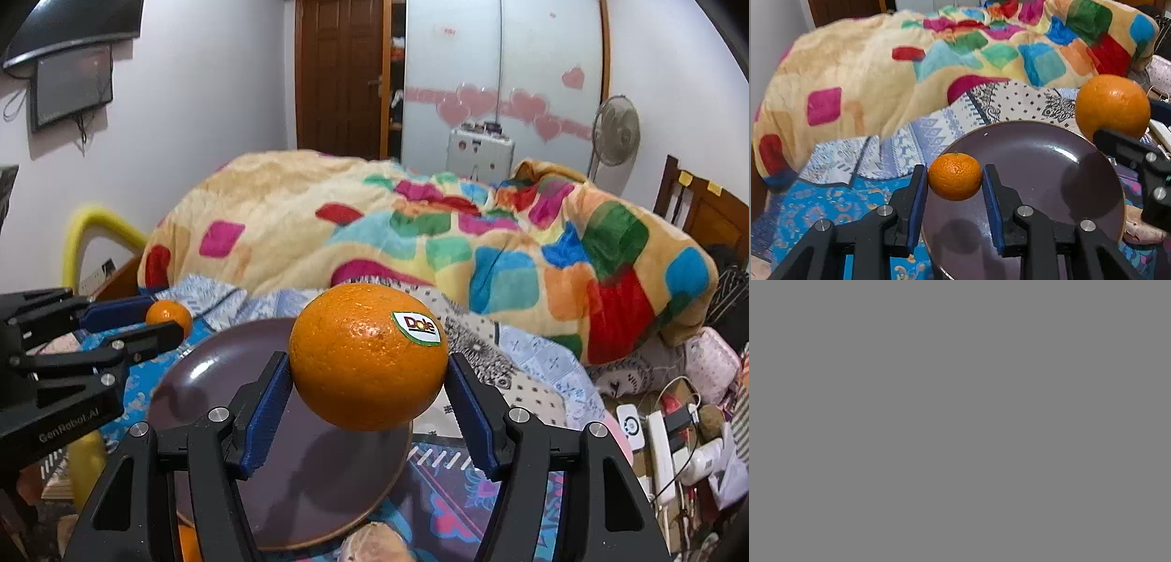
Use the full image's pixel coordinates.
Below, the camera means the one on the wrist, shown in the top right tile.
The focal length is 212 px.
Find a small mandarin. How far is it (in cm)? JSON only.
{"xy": [954, 176], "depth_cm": 11.1}
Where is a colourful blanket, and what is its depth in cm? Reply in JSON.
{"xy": [955, 60], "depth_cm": 40.8}
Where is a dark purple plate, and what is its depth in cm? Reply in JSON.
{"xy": [1041, 170], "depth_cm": 19.9}
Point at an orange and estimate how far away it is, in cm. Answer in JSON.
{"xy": [1112, 106], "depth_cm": 11.0}
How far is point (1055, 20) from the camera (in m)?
0.591
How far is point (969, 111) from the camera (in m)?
0.328
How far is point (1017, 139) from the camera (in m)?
0.228
